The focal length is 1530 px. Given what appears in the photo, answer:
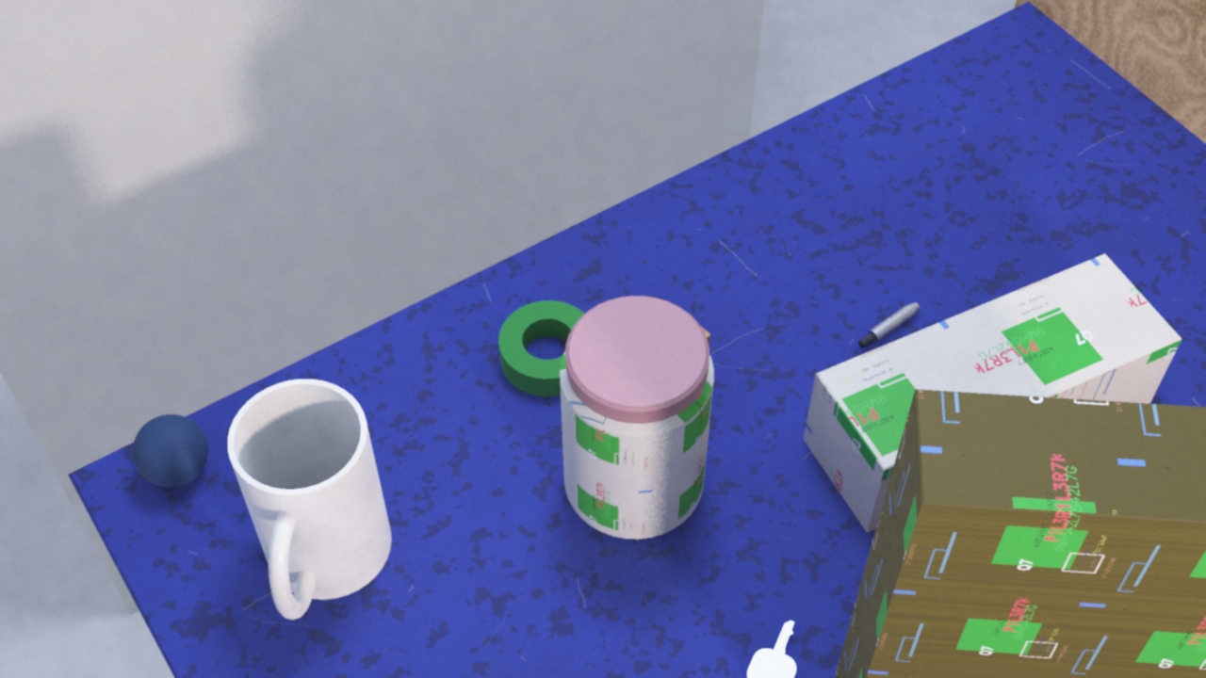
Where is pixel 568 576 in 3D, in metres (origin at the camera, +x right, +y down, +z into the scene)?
(-0.020, 0.135, 0.869)

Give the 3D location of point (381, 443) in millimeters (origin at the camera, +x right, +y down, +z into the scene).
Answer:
(-134, 63, 924)

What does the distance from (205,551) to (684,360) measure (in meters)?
0.304

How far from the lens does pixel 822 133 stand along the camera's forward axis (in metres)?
1.080

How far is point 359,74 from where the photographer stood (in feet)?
4.216

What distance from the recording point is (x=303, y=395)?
0.821 metres

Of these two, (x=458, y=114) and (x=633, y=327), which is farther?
(x=458, y=114)

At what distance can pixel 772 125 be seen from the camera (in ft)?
6.837

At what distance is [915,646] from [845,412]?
221 millimetres

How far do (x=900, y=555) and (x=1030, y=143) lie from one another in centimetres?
55.2

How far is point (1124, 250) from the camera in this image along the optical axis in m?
1.014

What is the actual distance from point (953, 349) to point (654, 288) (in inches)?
8.19

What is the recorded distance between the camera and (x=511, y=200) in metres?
1.519

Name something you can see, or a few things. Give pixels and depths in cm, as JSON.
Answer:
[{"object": "box", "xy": [988, 352], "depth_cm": 87.8}, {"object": "ball", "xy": [170, 450], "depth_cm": 87.5}]

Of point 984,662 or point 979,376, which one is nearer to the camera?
point 984,662

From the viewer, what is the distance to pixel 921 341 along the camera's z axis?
88.3 centimetres

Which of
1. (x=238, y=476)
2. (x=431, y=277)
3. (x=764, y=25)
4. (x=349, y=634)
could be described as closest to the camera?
(x=238, y=476)

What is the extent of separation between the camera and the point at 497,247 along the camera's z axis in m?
1.561
